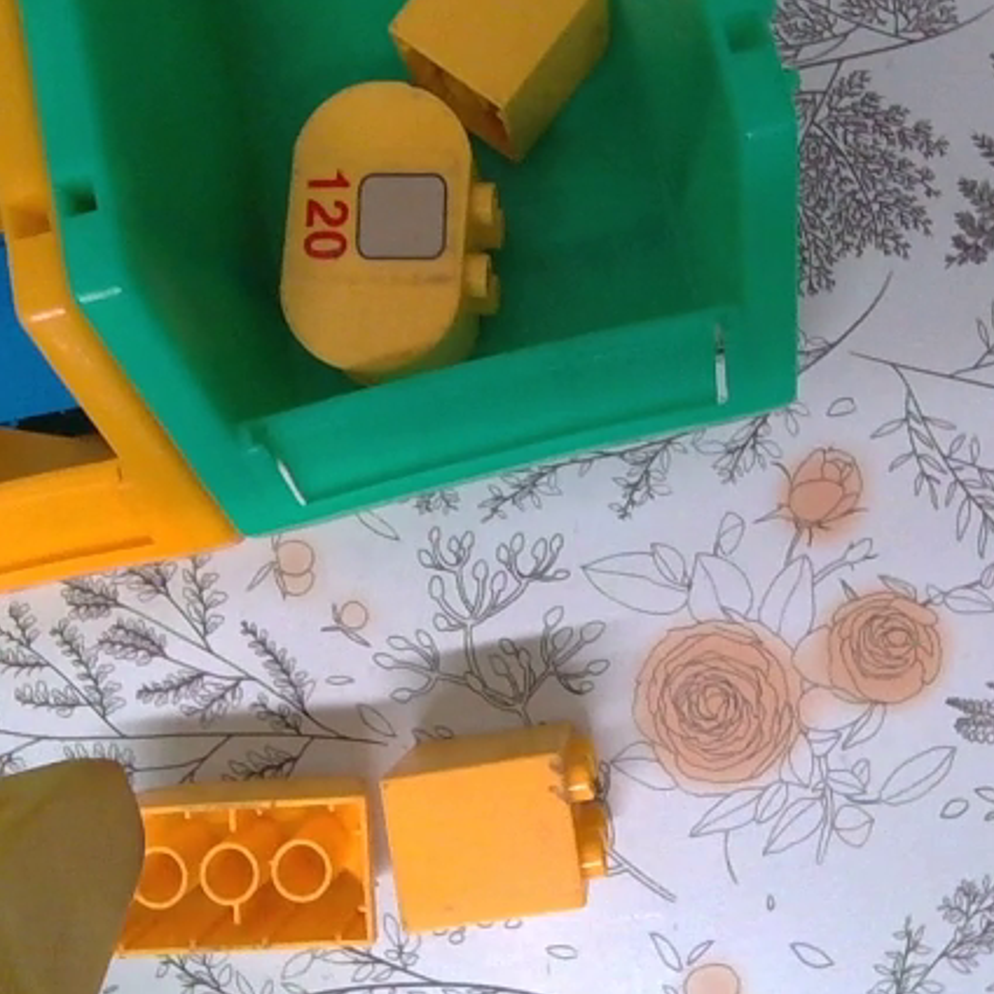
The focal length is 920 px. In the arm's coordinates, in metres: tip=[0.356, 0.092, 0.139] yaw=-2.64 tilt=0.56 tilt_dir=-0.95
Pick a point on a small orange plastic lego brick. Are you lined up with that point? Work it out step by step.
Small orange plastic lego brick: at (494, 817)
Spot straight below the gripper: (628, 666)
Gap right in the picture ≈ -0.026 m
Gap up in the picture ≈ -0.027 m
Picture right, in the arm's axes = (cos(yaw), sin(yaw)) = (cos(-2.64), sin(-2.64)) = (-0.877, -0.481)
Picture up, in the arm's axes = (-sin(yaw), cos(yaw)) = (0.481, -0.877)
Move = gap right · picture right + gap up · picture up = -0.026 · (-0.877, -0.481) + (-0.027) · (0.481, -0.877) = (0.010, 0.036) m
New position = tip + move = (0.356, 0.092) + (0.010, 0.036) = (0.366, 0.128) m
Length of the move = √(0.010² + 0.036²) = 0.037 m
Lined up (within 0.02 m)? 0.037 ≥ 0.02, so no
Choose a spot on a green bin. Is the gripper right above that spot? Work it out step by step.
Green bin: at (192, 19)
Spot straight below the gripper: (628, 666)
Gap right in the picture ≈ -0.095 m
Gap up in the picture ≈ 0.150 m
Picture right, in the arm's axes = (cos(yaw), sin(yaw)) = (cos(-2.64), sin(-2.64)) = (-0.877, -0.481)
Picture up, in the arm's axes = (-sin(yaw), cos(yaw)) = (0.481, -0.877)
Move = gap right · picture right + gap up · picture up = -0.095 · (-0.877, -0.481) + 0.150 · (0.481, -0.877) = (0.155, -0.086) m
New position = tip + move = (0.356, 0.092) + (0.155, -0.086) = (0.511, 0.006) m
Length of the move = √(0.155² + (-0.086)²) = 0.177 m
Lined up (within 0.02 m)? 0.177 ≥ 0.02, so no
